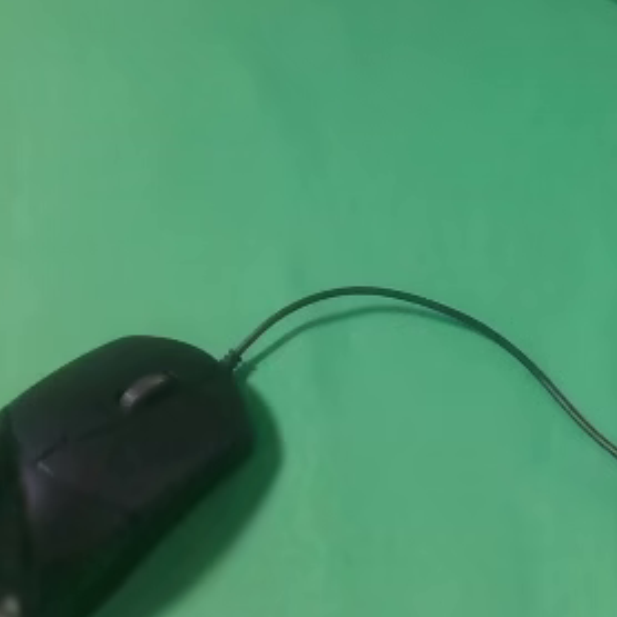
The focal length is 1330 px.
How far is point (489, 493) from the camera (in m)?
0.392
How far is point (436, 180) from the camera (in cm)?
47.7
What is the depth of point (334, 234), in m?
0.465
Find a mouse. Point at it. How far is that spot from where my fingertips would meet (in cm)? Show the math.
Where the fingertips would meet: at (544, 474), depth ≈ 12.0 cm
Mouse: at (125, 438), depth ≈ 38.3 cm
Ahead = object depth - fingertip depth = 38.3 - 12.0 = 26.3 cm
Right of the fingertips ≈ -10.9 cm
Down from the fingertips ≈ 5.7 cm
Distance = sqrt(ahead^2 + right^2 + down^2) = sqrt(26.3^2 + (-10.9)^2 + 5.7^2) = 29.0 cm
